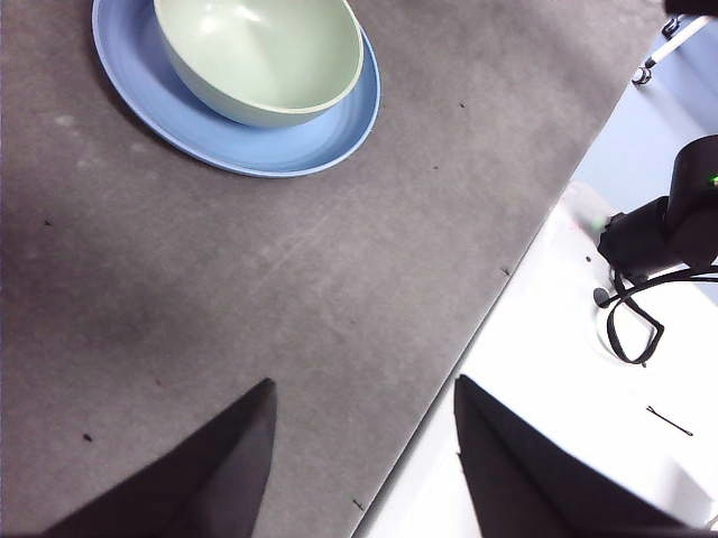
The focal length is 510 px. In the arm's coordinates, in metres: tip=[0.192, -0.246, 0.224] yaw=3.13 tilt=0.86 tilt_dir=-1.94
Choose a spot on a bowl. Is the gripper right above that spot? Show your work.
Bowl: pixel (260, 57)
Where the gripper would land: (238, 459)
Offset right in the image ≈ -0.015 m (measured in the arm's xy plane; from this camera angle, the point appears right of the landing spot)
Offset up in the image ≈ 0.287 m
Image right, in the arm's axes = (cos(yaw), sin(yaw)) = (cos(3.13), sin(3.13)) = (-1.000, 0.012)
Image up, in the arm's axes = (-sin(yaw), cos(yaw)) = (-0.012, -1.000)
Move = offset right * image right + offset up * image up = -0.015 * (-1.000, 0.012) + 0.287 * (-0.012, -1.000) = (0.012, -0.287) m
Target = tip + move = (0.192, -0.246) + (0.012, -0.287) = (0.204, -0.533) m
Distance to move = sqrt(0.012^2 + (-0.287)^2) = 0.287 m
Lined up (within 0.02 m)? 0.287 >= 0.02, so no
